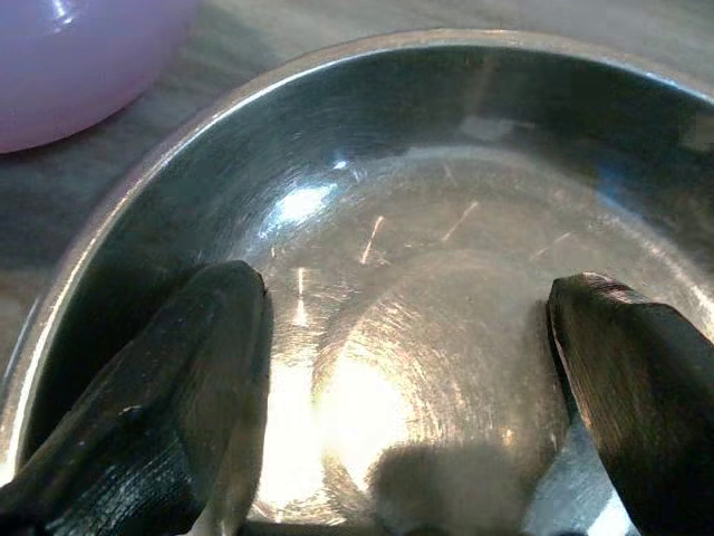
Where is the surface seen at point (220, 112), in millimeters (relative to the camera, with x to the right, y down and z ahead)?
(-29, -31, 94)

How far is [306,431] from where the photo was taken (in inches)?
3.78

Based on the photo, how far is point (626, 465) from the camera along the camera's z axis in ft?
0.243

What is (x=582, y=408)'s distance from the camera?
0.292ft

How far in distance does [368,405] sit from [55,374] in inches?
2.35

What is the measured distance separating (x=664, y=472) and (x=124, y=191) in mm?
98

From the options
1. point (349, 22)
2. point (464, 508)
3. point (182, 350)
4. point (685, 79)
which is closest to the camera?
point (182, 350)

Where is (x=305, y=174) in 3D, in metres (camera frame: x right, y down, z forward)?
(-0.013, -0.022, 0.115)

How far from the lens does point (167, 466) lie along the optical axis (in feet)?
0.197

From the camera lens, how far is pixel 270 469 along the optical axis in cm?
9.2

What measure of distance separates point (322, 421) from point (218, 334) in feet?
0.122

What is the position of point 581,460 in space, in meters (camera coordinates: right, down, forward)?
(0.048, 0.042, 0.096)

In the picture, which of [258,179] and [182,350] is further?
[258,179]

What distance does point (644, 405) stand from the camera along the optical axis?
69 millimetres

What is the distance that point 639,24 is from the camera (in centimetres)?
21.4

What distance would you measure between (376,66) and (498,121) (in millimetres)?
41

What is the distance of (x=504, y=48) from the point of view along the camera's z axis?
11.0cm

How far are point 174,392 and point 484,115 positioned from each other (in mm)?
104

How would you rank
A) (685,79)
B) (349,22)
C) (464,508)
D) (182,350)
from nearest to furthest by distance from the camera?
(182,350) → (464,508) → (685,79) → (349,22)

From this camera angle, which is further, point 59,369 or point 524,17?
point 524,17

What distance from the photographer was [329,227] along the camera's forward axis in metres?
0.118

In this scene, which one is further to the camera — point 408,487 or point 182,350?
point 408,487
